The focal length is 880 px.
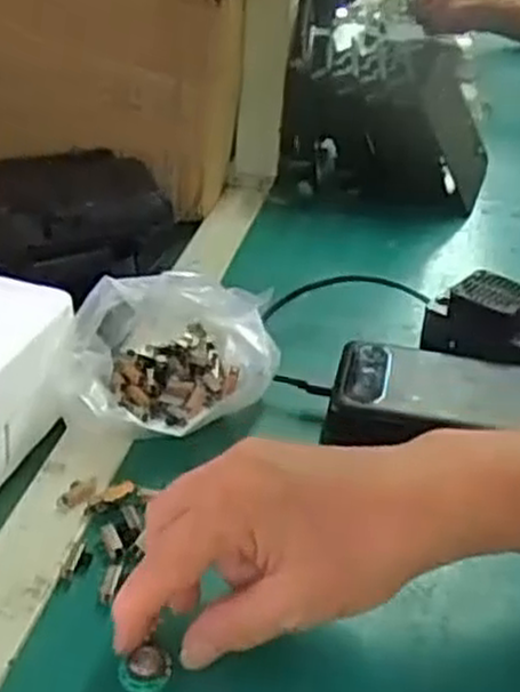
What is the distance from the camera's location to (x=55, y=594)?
382mm

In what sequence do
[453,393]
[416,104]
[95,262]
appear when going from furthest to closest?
[416,104], [95,262], [453,393]

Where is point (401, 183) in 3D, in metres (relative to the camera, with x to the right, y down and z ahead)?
(0.126, -0.145, 0.784)

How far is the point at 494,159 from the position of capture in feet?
2.861

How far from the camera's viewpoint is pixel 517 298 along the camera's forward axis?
0.527 metres

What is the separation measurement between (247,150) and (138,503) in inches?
16.52

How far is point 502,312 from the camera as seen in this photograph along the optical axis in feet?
1.691

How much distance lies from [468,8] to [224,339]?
771 millimetres

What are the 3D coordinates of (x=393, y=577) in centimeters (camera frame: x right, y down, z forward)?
(4.9, 8.5, 32.7)

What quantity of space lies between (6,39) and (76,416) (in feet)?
1.029

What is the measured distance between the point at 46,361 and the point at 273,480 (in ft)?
0.618

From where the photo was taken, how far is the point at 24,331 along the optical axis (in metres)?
0.472

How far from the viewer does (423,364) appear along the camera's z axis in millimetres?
498

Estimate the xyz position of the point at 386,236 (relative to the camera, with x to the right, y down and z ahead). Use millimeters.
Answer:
(100, -87, 697)

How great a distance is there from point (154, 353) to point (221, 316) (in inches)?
2.10

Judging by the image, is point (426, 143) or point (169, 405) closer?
point (169, 405)

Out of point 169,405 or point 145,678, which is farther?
point 169,405

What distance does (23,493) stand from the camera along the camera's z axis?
1.437 ft

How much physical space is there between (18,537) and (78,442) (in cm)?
6.3

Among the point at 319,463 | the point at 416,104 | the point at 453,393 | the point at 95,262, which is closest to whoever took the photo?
the point at 319,463

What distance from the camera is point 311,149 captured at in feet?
2.715

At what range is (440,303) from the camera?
540mm

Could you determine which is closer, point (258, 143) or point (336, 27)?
point (258, 143)
